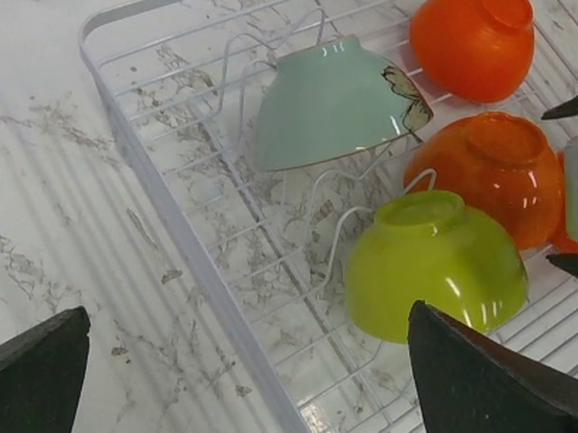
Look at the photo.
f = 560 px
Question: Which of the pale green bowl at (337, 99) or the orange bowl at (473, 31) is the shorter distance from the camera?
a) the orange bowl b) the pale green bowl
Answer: b

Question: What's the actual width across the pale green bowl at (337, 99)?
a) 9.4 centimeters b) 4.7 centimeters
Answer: a

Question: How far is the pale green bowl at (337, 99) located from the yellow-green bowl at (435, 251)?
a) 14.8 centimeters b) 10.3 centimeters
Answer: b

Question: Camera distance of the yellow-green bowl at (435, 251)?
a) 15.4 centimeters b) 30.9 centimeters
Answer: b

